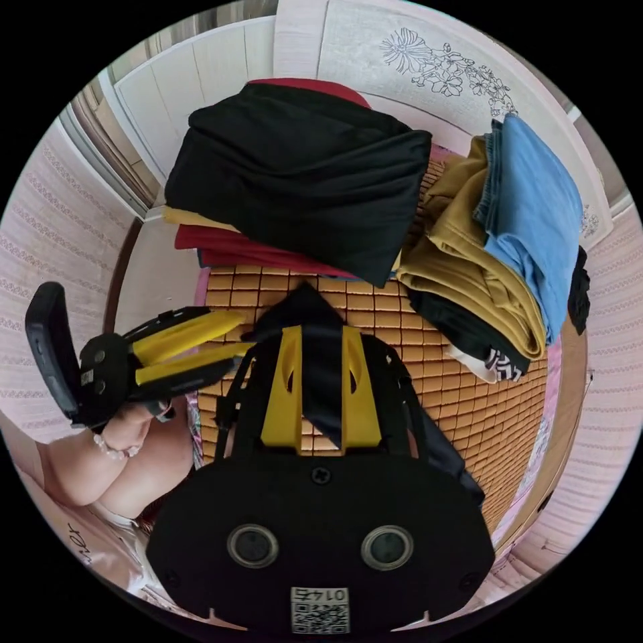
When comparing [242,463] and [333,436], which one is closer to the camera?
[242,463]

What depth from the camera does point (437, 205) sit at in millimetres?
178

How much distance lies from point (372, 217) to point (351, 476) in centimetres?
18.6

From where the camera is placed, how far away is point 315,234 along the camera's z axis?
0.170 m

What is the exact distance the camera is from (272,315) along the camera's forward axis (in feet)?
0.847

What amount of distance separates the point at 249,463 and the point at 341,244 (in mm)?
181

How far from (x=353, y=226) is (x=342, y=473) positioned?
18.0cm

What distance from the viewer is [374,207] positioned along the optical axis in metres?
0.150

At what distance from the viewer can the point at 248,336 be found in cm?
25.0

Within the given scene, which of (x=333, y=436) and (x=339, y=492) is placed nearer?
(x=339, y=492)

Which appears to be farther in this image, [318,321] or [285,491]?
[318,321]

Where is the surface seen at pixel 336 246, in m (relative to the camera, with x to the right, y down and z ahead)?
(0.014, -0.080, 0.175)

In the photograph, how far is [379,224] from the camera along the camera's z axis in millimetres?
159

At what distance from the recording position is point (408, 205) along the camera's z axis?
15.4 centimetres

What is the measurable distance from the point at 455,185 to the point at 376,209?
0.122 metres

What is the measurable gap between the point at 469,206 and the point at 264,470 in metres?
0.261

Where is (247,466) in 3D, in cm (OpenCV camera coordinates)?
(-2.2, 4.1, 4.4)

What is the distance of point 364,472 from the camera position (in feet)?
0.143

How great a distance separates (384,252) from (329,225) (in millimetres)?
60

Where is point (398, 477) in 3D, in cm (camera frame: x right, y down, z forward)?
(2.2, 4.3, 4.1)

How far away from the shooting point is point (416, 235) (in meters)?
0.263
